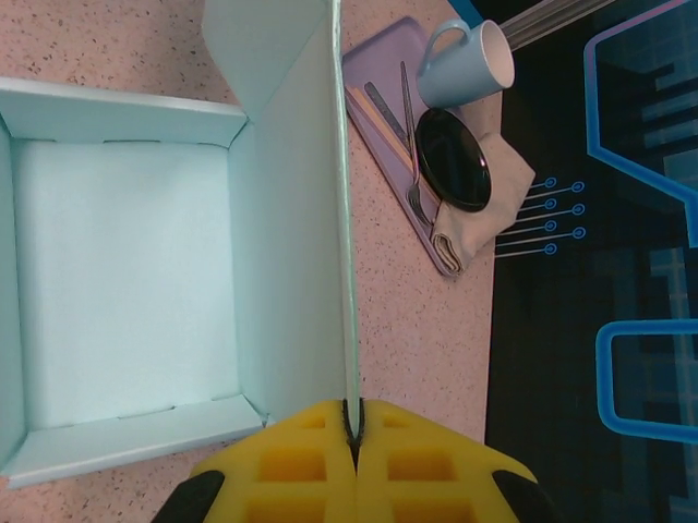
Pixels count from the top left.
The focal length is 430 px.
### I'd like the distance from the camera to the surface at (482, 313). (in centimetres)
62.5 centimetres or so.

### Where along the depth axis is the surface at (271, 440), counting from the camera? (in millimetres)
Roughly 72 millimetres from the viewpoint.

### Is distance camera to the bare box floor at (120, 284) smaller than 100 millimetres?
No

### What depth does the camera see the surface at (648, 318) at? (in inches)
About 19.9 inches from the camera.

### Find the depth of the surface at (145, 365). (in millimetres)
About 217 millimetres from the camera.

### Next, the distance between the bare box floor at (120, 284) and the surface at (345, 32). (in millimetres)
Looks like 402 millimetres.

